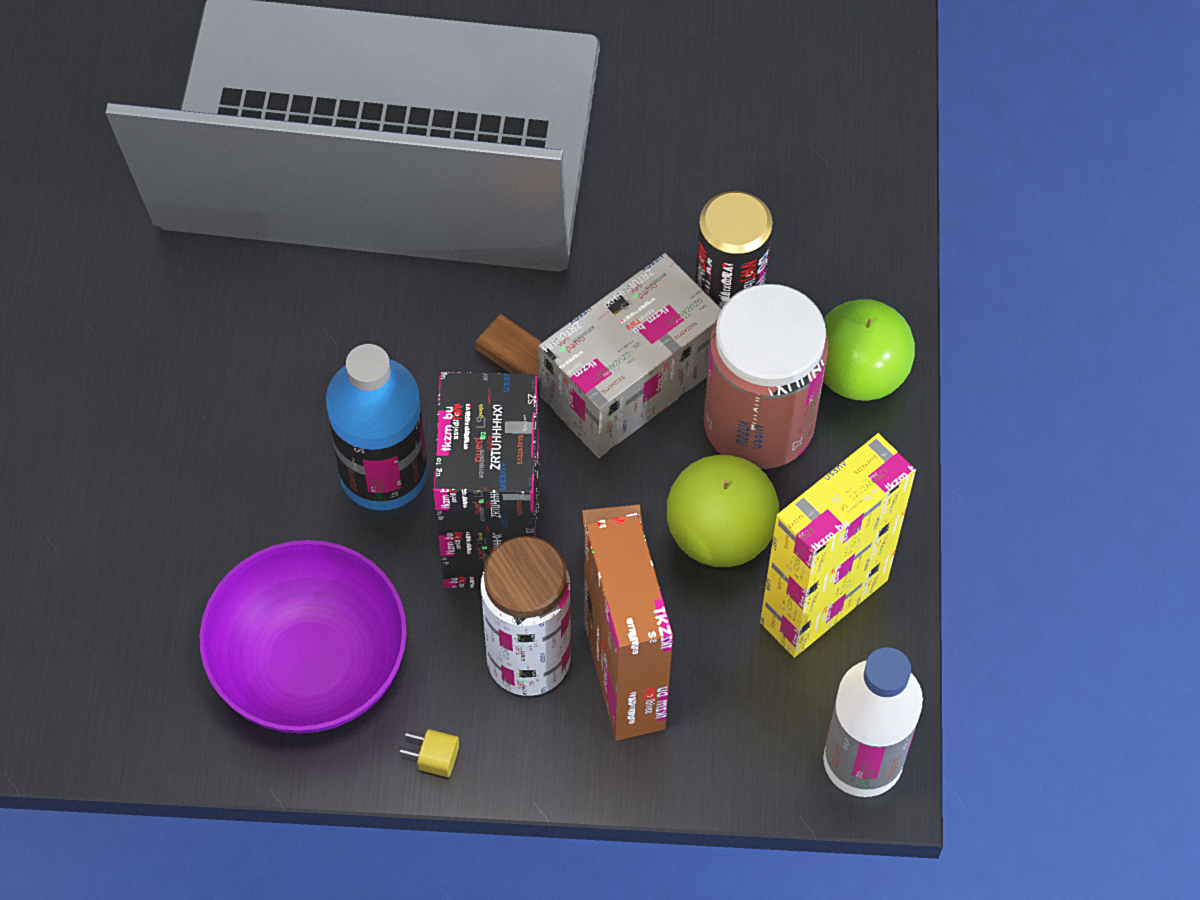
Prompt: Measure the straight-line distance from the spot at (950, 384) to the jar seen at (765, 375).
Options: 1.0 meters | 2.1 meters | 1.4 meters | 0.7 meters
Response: 1.0 meters

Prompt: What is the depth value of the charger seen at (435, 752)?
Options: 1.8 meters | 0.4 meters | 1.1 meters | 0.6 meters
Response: 1.8 meters

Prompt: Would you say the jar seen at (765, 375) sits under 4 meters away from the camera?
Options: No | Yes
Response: Yes

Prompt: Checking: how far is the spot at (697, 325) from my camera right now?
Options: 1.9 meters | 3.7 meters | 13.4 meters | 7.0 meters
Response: 1.9 meters

